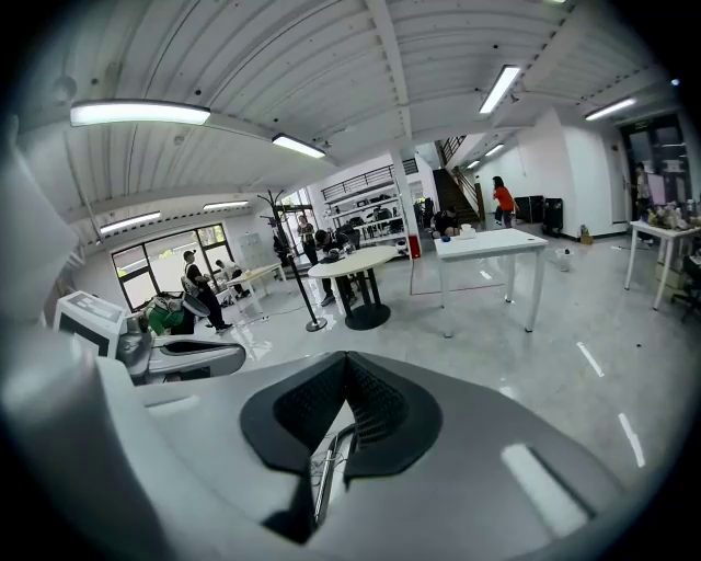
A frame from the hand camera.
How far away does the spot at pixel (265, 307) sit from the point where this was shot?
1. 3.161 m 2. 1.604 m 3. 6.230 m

1

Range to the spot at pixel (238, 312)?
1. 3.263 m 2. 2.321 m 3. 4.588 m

1

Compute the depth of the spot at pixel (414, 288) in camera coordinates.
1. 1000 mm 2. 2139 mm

2

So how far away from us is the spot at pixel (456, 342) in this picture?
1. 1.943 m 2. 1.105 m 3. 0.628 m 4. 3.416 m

2

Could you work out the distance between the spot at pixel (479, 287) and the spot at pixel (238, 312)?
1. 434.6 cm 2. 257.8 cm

1

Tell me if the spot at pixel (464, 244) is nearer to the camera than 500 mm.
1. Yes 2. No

2

